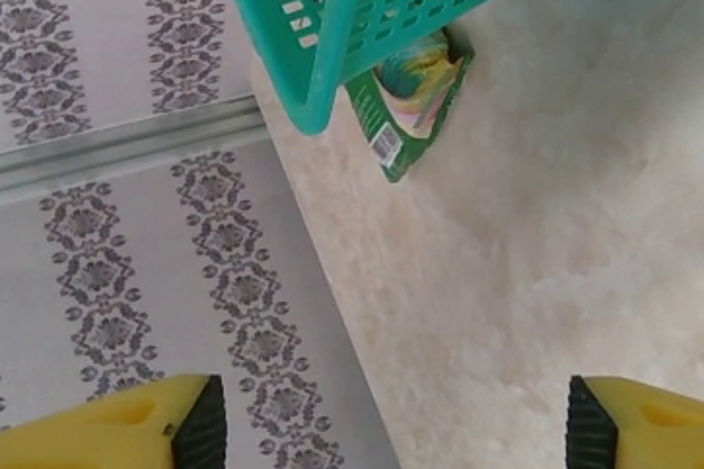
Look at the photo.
[request] How far is the green packet from my fingertips in inches? Number only.
[reply] 13.0
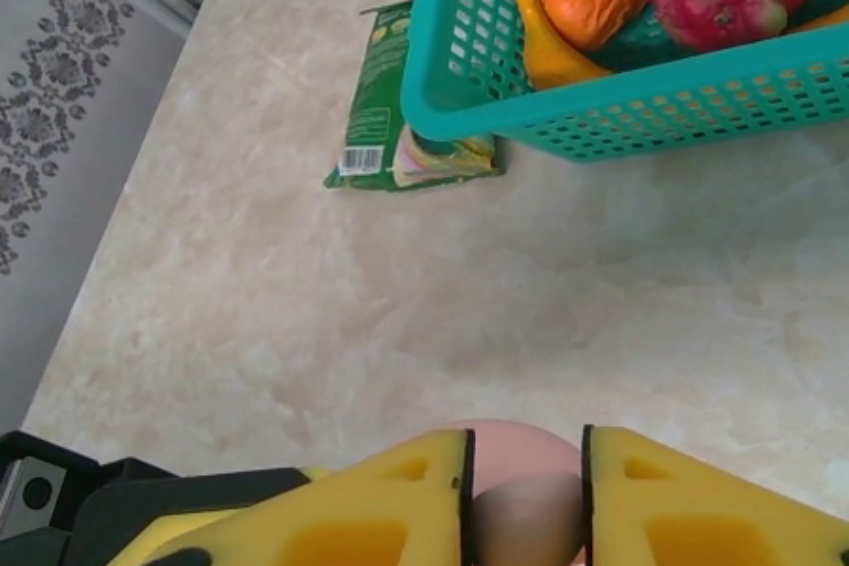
[request] How far is the green packet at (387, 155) from my fingertips in inches? Number only.
[reply] 15.3
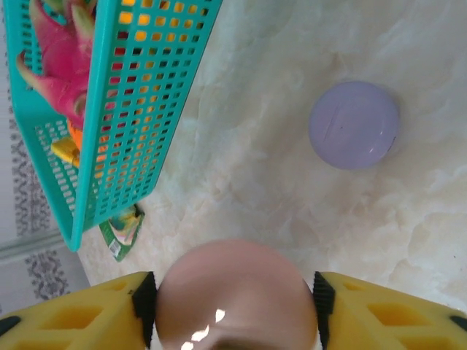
[request] How far is the lilac charging case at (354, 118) from my fingertips in inches? Number only.
[reply] 4.3
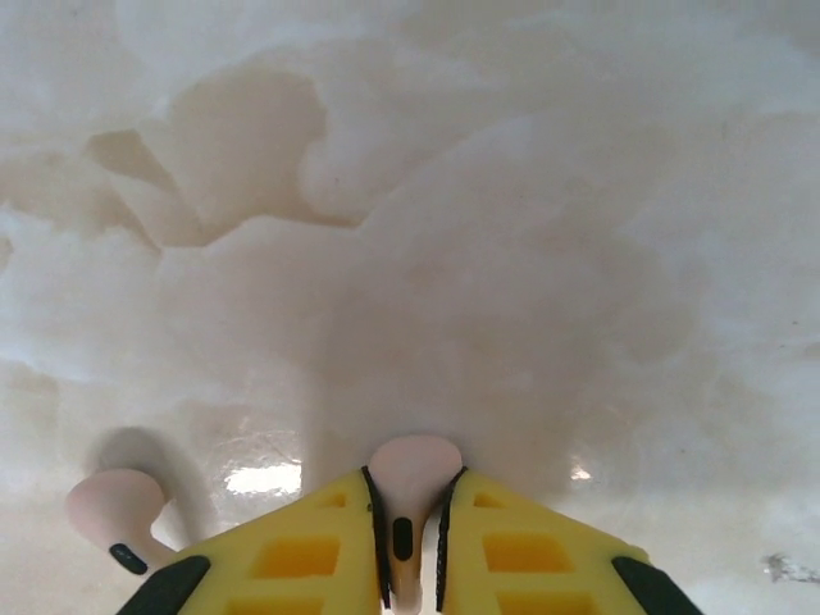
[request] How far is the earbud at (115, 506) from my fingertips in inches? Number only.
[reply] 2.1
